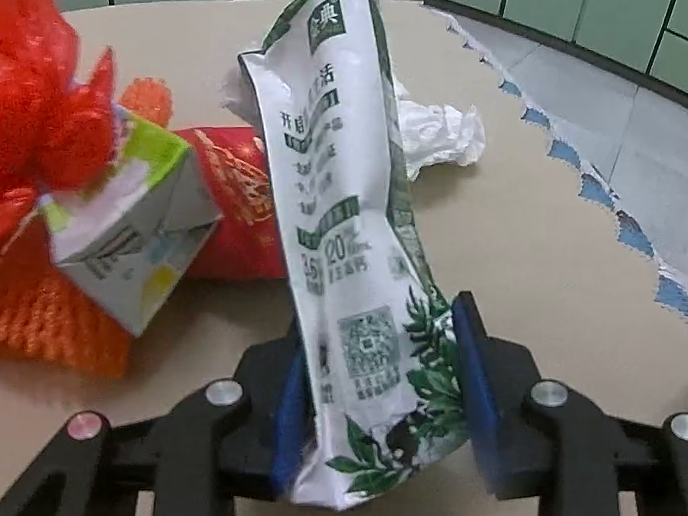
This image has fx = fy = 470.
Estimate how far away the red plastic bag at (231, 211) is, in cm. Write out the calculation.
Real span ≈ 5.5 cm
Edge pixels: (227, 127), (236, 280)
Span in pixels = √((236 − 227)² + (280 − 127)²) = 153 px
Distance from the camera = focal length × real span ÷ span in pixels = 470 × 5.5 ÷ 153 = 16.9 cm
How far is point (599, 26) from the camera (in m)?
1.829
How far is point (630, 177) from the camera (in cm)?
123.7
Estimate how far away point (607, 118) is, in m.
1.517
